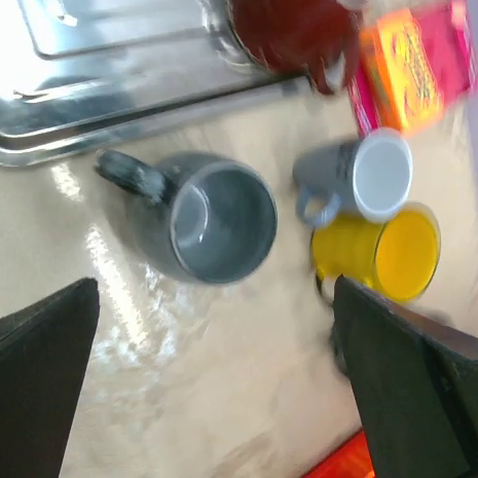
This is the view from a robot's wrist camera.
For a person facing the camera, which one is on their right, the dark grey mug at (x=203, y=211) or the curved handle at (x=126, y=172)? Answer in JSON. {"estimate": "the curved handle"}
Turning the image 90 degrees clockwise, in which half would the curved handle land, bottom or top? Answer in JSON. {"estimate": "top"}
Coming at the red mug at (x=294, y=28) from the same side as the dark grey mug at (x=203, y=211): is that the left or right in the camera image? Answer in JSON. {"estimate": "left"}
